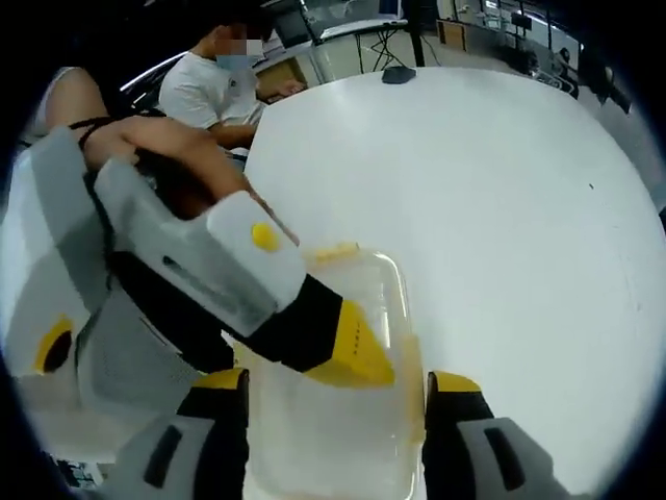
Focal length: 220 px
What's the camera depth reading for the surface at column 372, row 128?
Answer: 11.5 inches
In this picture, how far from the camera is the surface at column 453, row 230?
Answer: 7.7 inches
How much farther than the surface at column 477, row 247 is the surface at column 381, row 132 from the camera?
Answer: 3.9 inches
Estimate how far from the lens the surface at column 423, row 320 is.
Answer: 6.9 inches
